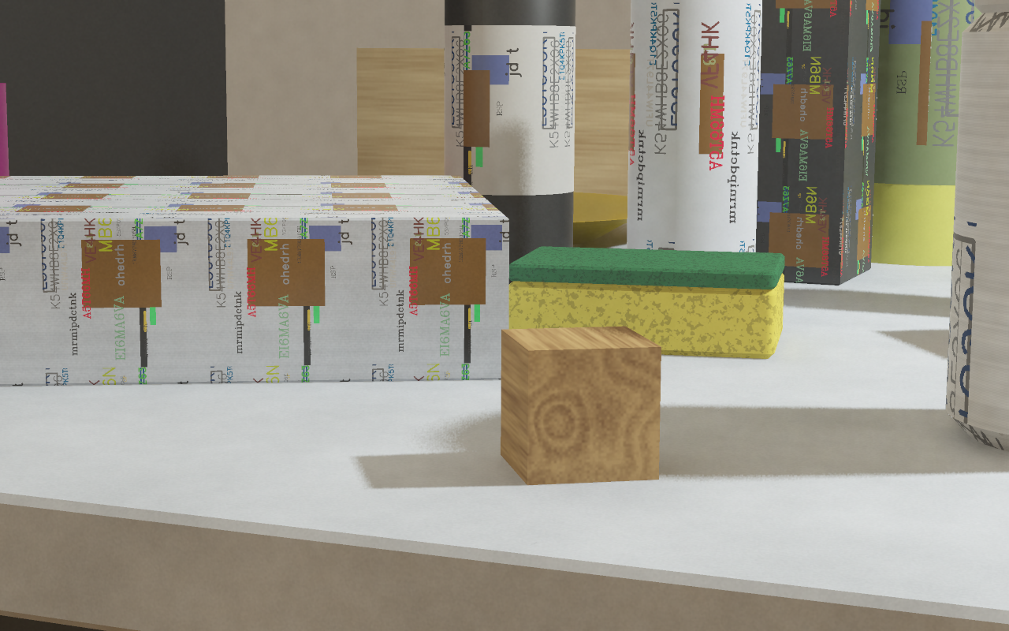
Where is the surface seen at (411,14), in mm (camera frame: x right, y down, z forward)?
(-214, -694, 4043)

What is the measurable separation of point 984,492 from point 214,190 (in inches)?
13.09

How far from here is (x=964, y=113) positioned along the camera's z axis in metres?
0.464

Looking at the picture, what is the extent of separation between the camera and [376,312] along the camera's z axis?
54.9 cm

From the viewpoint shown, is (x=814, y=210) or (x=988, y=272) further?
(x=814, y=210)

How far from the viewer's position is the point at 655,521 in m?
0.389

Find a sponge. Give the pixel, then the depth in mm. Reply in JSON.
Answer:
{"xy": [656, 296], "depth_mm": 601}

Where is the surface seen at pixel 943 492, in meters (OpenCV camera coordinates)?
(0.105, 0.042, 0.417)

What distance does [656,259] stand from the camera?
62.6 centimetres

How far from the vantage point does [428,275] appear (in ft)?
1.802

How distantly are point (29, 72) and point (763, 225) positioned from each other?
0.590 m

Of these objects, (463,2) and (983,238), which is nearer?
(983,238)

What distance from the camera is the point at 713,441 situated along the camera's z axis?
47.0 centimetres

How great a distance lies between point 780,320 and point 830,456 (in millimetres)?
179

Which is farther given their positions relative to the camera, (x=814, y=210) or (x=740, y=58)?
(x=814, y=210)

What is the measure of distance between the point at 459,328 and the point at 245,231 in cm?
7.3

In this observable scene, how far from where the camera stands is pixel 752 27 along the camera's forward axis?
0.698 m

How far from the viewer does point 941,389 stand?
0.546 metres
